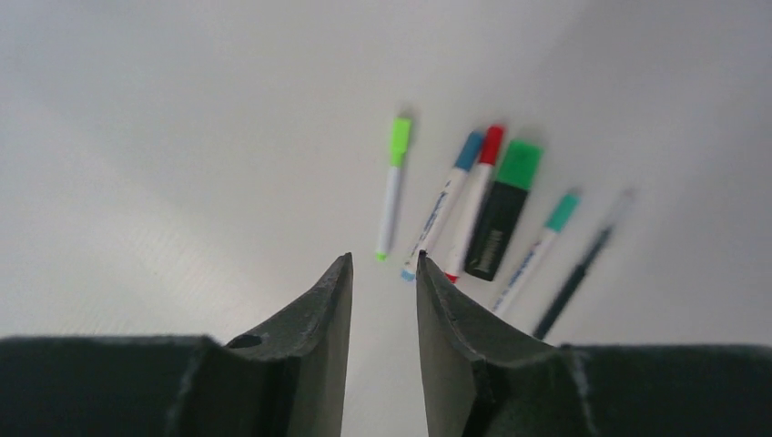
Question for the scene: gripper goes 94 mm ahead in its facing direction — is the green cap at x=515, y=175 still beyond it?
yep

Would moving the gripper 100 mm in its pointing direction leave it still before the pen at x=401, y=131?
yep

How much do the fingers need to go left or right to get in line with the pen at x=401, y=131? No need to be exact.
11 mm right

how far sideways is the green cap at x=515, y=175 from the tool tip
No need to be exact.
94 mm right

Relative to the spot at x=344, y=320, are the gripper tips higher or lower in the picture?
higher

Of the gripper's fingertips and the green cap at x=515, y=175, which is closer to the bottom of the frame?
the gripper's fingertips

